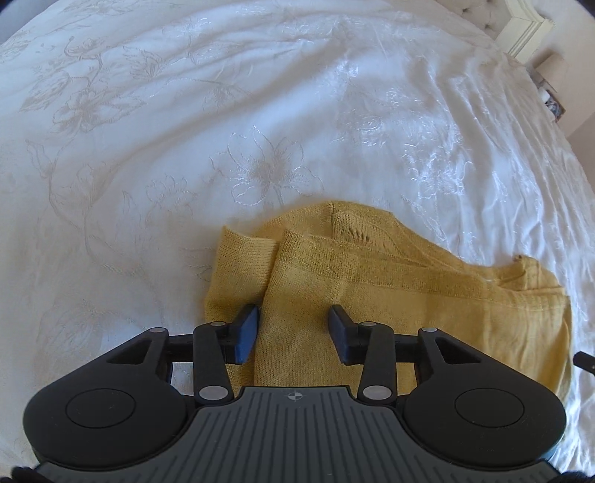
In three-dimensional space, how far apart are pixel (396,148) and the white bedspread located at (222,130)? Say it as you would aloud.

Fifteen centimetres.

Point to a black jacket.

No black jacket in this image.

